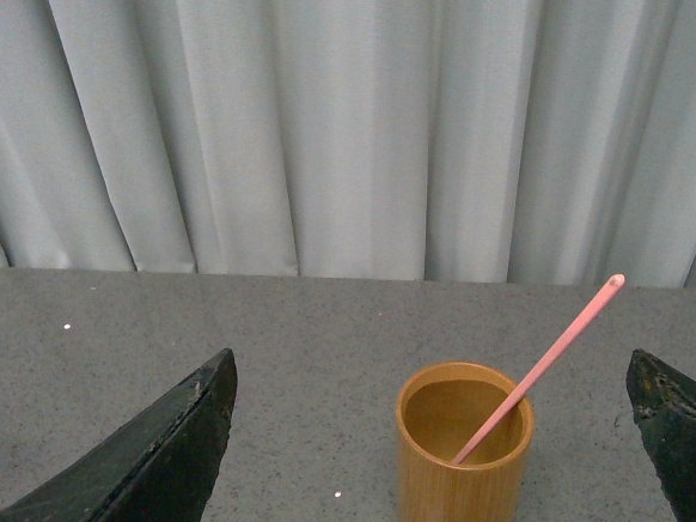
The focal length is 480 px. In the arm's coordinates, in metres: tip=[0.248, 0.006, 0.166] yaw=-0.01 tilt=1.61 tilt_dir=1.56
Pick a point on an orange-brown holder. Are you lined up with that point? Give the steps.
Orange-brown holder: at (463, 450)
Spot straight below the gripper: below the picture
Offset right in the picture ≈ 0.039 m
Offset up in the picture ≈ 0.135 m
Picture right, in the arm's axes = (cos(yaw), sin(yaw)) = (cos(-0.01), sin(-0.01)) = (1.000, -0.010)
Picture up, in the arm's axes = (-sin(yaw), cos(yaw)) = (0.010, 1.000)
Move = offset right * picture right + offset up * picture up = 0.039 * (1.000, -0.010) + 0.135 * (0.010, 1.000) = (0.040, 0.135) m
New position = tip + move = (0.248, 0.006) + (0.040, 0.135) = (0.288, 0.141) m
Length of the move = sqrt(0.040^2 + 0.135^2) = 0.141 m
Lined up (within 0.02 m)? 0.141 >= 0.02, so no
